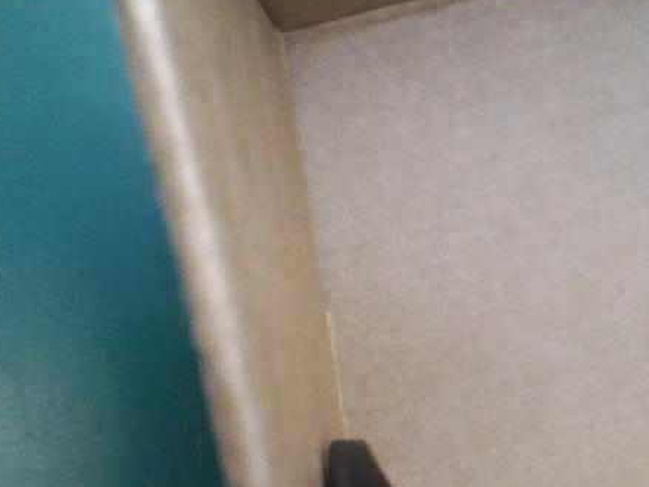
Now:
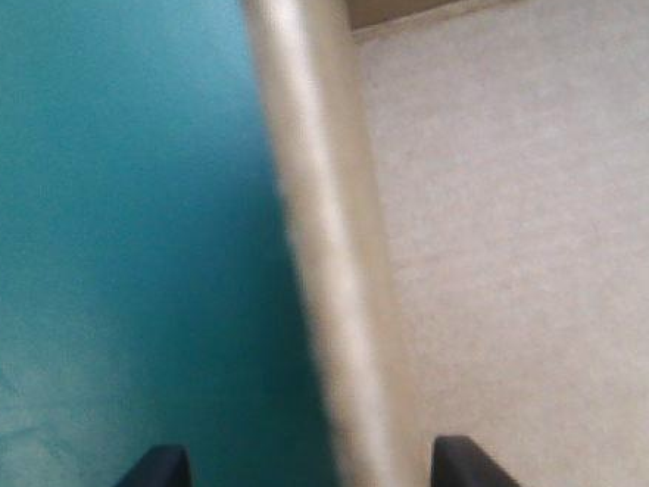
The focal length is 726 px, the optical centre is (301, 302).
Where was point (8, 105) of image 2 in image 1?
[58, 45]
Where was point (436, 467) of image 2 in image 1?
on the gripper
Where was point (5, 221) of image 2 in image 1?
[47, 147]
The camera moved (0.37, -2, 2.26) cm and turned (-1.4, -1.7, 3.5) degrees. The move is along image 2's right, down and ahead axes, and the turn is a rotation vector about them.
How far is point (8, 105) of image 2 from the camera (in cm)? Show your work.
In image 1: (58, 45)
Lens distortion: small
Without the rotation = (58, 45) rotated by (1.4, 1.7, -3.5) degrees = (64, 42)
Disparity in y = 42 - 105 = -63 px
Pixels from centre = 42 - 302 = -260 px
Depth = (focal length * move down - pixels from centre * move ahead) / disparity = (726 * (-2) - (-260) * 2.26) / (-63) = (-1452 - (-587.6)) / (-63) = -864.4 / (-63) = 13.7 cm
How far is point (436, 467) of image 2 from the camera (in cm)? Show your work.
In image 1: it moves with the camera, so can't triangulate
Depth by eye ≈ 11.0 cm
